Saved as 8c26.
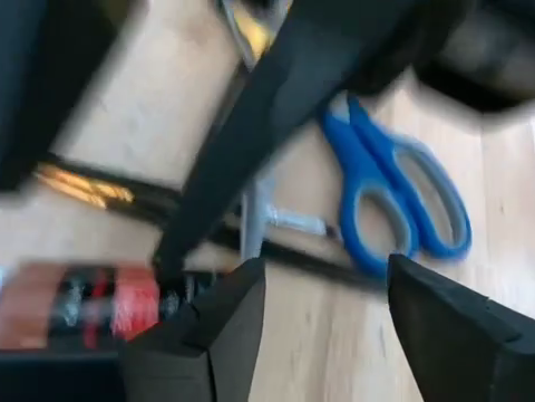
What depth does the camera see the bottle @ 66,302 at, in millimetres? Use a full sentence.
The bottle @ 66,302 is at a depth of 108 mm.
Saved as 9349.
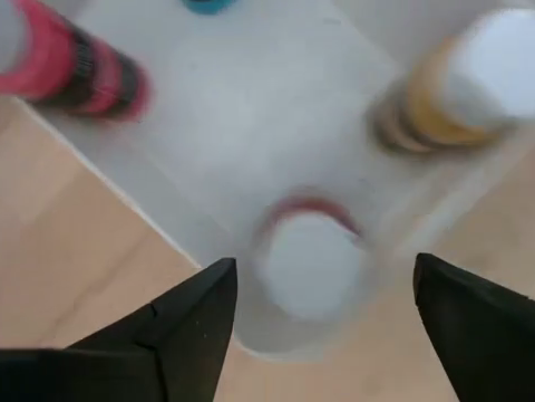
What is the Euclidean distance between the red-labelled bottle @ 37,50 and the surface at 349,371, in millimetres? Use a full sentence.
The distance from the red-labelled bottle @ 37,50 to the surface at 349,371 is 199 mm.
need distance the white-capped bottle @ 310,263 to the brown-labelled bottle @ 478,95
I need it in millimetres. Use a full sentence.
The real-world distance between the white-capped bottle @ 310,263 and the brown-labelled bottle @ 478,95 is approximately 74 mm.
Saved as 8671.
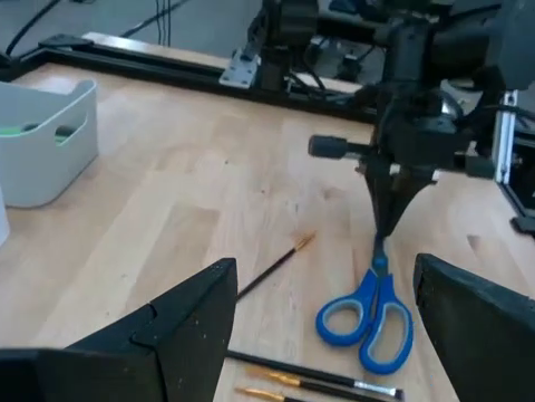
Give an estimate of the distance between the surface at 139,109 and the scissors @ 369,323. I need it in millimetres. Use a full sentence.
The estimated distance from the scissors @ 369,323 to the surface at 139,109 is 425 mm.
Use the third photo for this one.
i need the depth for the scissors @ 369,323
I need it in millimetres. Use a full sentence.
From where the picture was taken, the scissors @ 369,323 are about 288 mm away.
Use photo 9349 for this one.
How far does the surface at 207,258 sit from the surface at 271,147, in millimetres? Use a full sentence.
The Euclidean distance from the surface at 271,147 to the surface at 207,258 measures 66 mm.
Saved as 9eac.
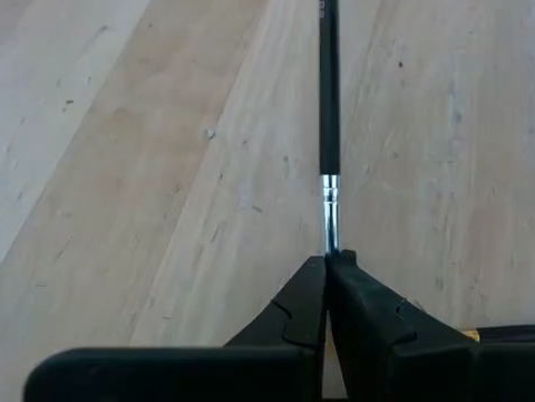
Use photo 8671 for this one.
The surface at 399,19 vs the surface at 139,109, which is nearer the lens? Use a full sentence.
When the surface at 399,19 and the surface at 139,109 are compared by distance to the camera, the closer is the surface at 399,19.
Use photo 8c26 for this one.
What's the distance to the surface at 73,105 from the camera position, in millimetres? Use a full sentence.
By my estimate, the surface at 73,105 is 86 mm from the camera.
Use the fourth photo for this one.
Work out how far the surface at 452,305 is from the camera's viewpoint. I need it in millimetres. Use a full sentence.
Looking through the camera, the surface at 452,305 is about 105 mm away.
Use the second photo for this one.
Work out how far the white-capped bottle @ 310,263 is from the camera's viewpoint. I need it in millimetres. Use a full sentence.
In camera coordinates, the white-capped bottle @ 310,263 has a depth of 129 mm.
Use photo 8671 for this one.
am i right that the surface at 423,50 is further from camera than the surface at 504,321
Yes.
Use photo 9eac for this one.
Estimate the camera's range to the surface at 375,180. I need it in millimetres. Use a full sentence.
The surface at 375,180 has a depth from the camera of 120 mm.
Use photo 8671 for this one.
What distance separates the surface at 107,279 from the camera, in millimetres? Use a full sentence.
The distance from the camera to the surface at 107,279 is 299 mm.
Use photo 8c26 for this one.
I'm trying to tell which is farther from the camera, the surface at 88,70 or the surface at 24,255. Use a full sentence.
Measured from the camera, the farther of the surface at 88,70 and the surface at 24,255 is the surface at 24,255.
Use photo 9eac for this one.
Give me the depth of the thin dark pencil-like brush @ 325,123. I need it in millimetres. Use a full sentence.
The distance from the camera to the thin dark pencil-like brush @ 325,123 comes out to 127 mm.
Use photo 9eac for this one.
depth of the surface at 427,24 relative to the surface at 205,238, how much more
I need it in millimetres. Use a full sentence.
The distance from the camera to the surface at 427,24 minus the distance to the surface at 205,238 comes out to 25 mm.
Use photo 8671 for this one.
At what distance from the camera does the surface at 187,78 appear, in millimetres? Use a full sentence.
In camera coordinates, the surface at 187,78 has a depth of 596 mm.
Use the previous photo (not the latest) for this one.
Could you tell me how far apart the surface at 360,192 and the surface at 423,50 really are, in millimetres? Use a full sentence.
In the real scene, the surface at 360,192 and the surface at 423,50 are separated by 183 mm, point to point.
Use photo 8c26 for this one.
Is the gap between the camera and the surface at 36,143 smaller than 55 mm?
No.
